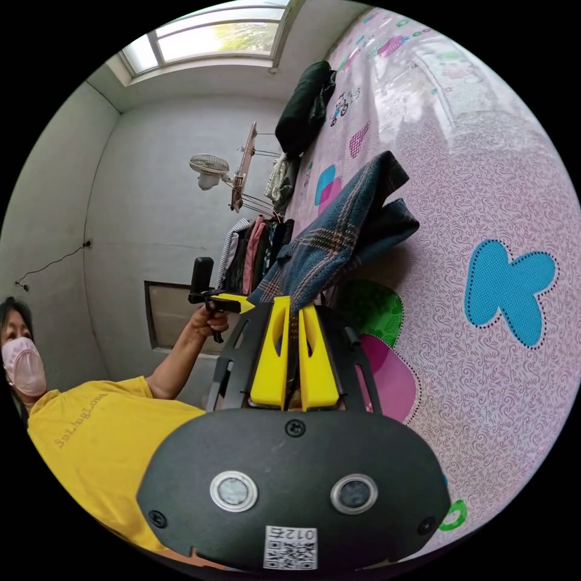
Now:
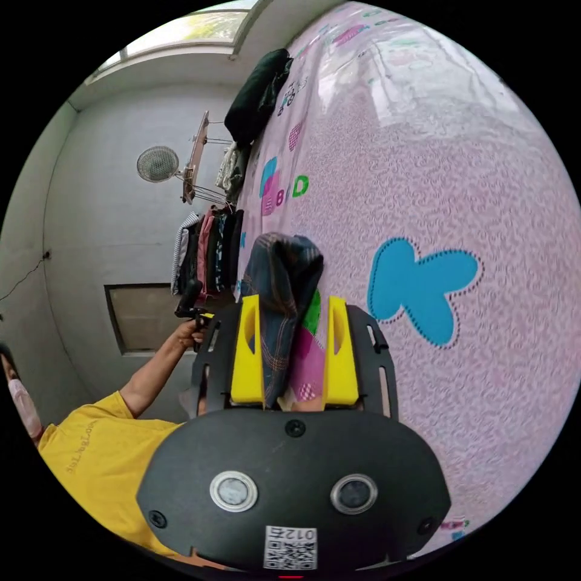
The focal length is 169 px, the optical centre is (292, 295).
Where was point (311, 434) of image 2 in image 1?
on the gripper
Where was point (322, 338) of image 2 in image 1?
[405, 349]
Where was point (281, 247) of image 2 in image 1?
moved
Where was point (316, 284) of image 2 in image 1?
[394, 289]
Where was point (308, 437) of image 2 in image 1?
on the gripper
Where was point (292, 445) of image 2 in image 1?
on the gripper
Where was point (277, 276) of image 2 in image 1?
moved
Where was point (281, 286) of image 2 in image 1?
moved
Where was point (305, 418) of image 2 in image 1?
on the gripper
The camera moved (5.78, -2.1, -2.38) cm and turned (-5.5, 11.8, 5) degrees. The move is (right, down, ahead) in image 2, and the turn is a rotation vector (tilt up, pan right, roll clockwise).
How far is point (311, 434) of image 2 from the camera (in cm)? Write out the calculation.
Same point in image 1: it moves with the camera, so can't triangulate
Estimated depth ≈ 4.2 cm
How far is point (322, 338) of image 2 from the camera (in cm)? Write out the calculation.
Same point in image 1: (405, 349)
Lens distortion: too large to triangulate
Estimated depth ≈ 22.5 cm
